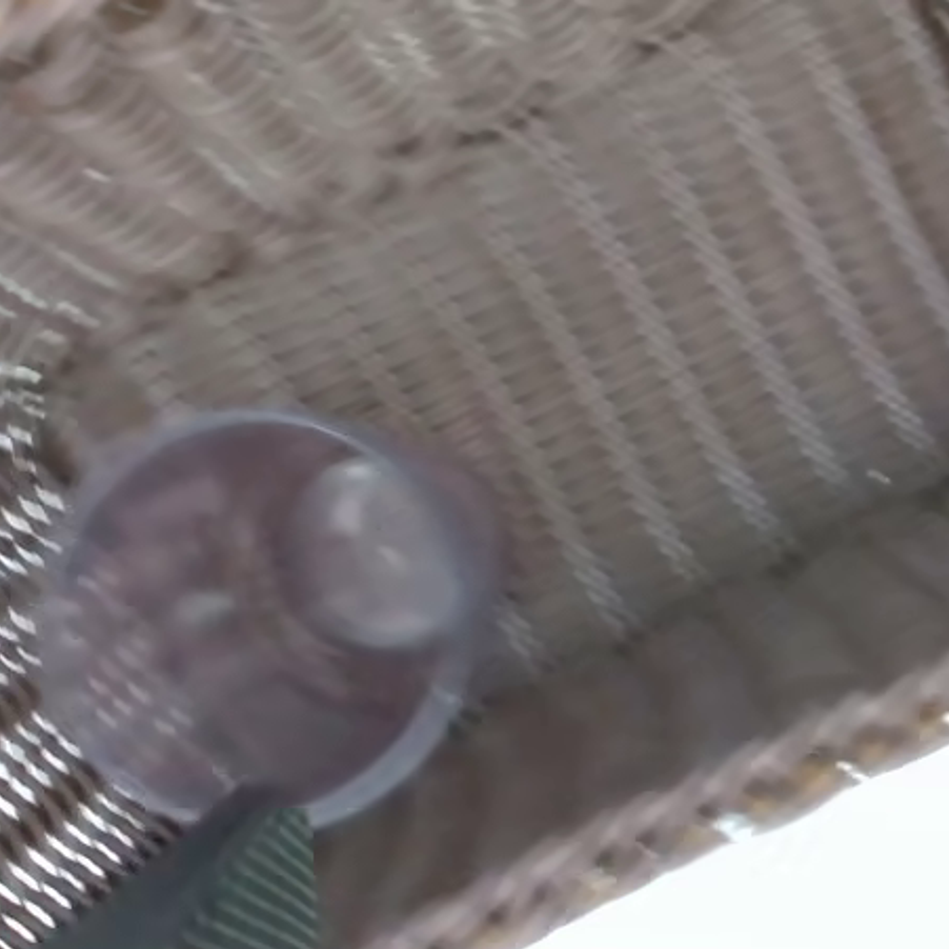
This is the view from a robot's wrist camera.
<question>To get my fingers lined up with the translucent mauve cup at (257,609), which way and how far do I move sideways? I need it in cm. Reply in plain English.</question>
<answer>Measured sideways from the fingers, the position of the translucent mauve cup at (257,609) is 8.9 centimetres to the left.</answer>
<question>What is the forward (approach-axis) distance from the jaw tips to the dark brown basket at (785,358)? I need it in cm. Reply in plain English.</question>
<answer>The fingertips would draw even with the dark brown basket at (785,358) after a forward move of 19.1 centimetres.</answer>
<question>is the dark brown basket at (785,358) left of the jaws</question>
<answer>No.</answer>
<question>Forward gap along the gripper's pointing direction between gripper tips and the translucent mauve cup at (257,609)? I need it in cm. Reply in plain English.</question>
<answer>The gripper's remaining advance to be level with the translucent mauve cup at (257,609) is 16.5 centimetres.</answer>
